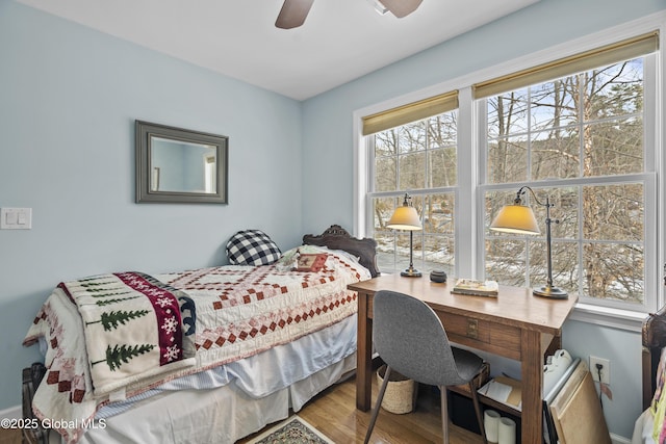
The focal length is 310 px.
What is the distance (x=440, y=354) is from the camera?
139cm

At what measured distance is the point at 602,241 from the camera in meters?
1.80

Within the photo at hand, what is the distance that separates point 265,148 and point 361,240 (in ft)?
4.65

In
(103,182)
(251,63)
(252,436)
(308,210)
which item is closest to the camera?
(252,436)

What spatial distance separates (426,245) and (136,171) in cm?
237

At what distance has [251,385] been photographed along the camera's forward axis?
179 centimetres

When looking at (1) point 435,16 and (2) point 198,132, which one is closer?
(1) point 435,16

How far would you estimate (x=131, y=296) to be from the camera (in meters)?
1.60

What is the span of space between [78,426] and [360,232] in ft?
7.50

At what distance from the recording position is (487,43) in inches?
85.8

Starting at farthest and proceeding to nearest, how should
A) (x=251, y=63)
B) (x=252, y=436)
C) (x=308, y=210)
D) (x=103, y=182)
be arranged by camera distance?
(x=308, y=210), (x=251, y=63), (x=103, y=182), (x=252, y=436)

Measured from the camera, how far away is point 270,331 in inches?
76.3

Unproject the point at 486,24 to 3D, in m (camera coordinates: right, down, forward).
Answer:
(1.06, -1.37, 2.18)

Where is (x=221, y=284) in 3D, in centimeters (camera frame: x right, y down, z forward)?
(-75, 42, 211)

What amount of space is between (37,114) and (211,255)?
155 centimetres

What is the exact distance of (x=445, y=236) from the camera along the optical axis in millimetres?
2477

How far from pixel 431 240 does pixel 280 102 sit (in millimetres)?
2177

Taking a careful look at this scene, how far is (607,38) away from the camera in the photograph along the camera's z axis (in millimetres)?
1724

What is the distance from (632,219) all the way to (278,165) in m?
2.87

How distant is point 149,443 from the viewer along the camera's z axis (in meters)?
1.45

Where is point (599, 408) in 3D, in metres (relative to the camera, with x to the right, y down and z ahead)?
(1.42, 0.99, 1.68)

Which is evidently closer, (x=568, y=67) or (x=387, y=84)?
(x=568, y=67)

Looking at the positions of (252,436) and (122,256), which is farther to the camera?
(122,256)
